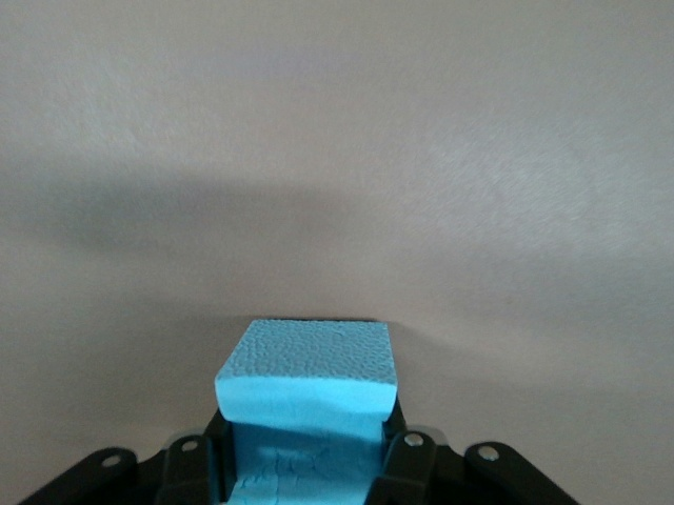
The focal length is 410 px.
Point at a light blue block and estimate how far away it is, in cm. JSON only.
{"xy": [308, 388], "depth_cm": 12.4}
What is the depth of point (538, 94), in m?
0.17
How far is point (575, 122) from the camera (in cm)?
17.4
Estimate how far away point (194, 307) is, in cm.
18.8
